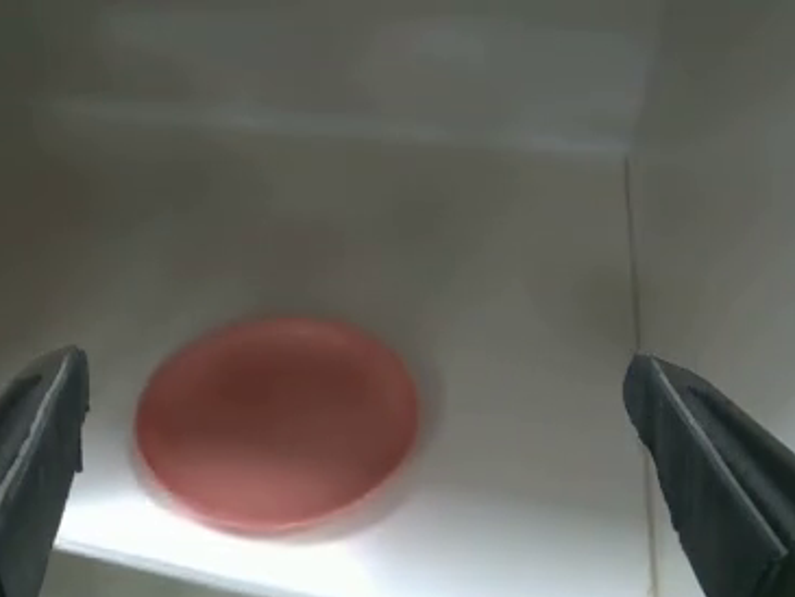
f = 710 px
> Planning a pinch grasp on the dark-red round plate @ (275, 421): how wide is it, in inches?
6.8 inches or so.
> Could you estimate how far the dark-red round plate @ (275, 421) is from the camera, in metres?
The dark-red round plate @ (275, 421) sits about 0.431 metres away.
